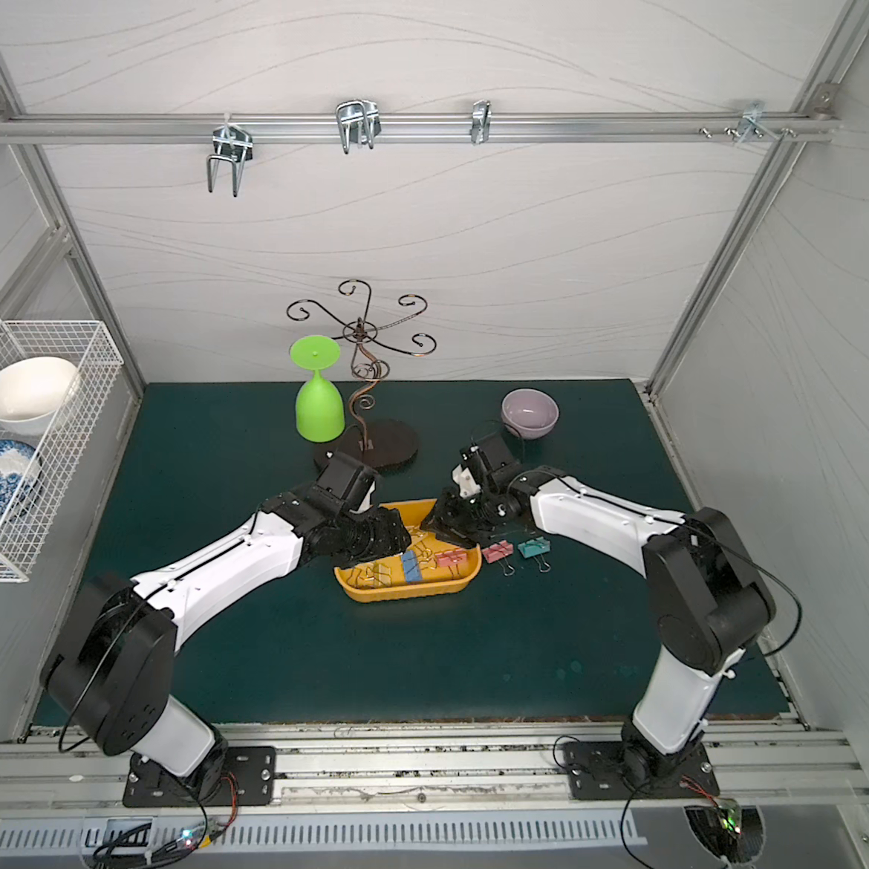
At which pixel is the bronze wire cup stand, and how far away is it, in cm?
(368, 365), 94.8 cm
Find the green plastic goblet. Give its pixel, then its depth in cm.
(320, 414), 88.5 cm
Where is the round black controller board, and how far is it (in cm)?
(735, 832), 72.3 cm
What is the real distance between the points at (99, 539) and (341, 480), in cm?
57.6
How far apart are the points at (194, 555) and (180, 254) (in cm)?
68.9
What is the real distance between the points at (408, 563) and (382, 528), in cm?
20.8
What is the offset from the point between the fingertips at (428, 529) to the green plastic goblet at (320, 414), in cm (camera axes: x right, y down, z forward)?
-18.1, -19.5, -4.6
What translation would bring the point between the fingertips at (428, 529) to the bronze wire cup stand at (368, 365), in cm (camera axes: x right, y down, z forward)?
-10.3, -28.2, 1.6
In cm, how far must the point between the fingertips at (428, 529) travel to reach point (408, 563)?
7.1
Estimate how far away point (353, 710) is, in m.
0.811
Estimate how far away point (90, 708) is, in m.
0.435
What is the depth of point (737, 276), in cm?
102.3
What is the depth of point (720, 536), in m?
0.514
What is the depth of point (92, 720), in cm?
43.3
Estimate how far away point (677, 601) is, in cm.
49.4
